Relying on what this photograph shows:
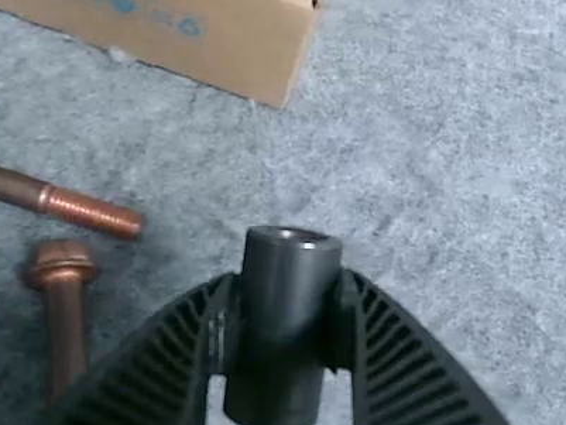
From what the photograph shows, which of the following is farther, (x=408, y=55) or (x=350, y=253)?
(x=408, y=55)

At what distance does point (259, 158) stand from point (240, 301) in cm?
10.1

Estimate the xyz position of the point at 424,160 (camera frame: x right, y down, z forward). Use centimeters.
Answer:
(5.2, -1.9, 23.3)

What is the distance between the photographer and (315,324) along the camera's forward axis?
12.4 cm

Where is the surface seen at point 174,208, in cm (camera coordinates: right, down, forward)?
(-3.4, -0.1, 20.4)

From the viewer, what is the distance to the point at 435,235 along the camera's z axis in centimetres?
21.7

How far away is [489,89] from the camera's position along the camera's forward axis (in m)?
0.258

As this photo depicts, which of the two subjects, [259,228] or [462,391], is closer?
[462,391]

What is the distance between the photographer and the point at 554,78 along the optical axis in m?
0.269

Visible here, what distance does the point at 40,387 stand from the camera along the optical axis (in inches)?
6.75

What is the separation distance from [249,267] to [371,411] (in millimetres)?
42

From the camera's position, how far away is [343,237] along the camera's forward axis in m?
0.210

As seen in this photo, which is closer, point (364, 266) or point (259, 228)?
point (259, 228)

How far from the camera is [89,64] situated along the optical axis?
22.7 cm

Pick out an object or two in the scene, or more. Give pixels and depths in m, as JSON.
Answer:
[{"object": "black sleeve", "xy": [278, 373], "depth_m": 0.122}]

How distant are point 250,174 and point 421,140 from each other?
0.069 m

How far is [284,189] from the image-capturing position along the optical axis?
21.5cm

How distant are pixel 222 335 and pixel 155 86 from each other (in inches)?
5.30
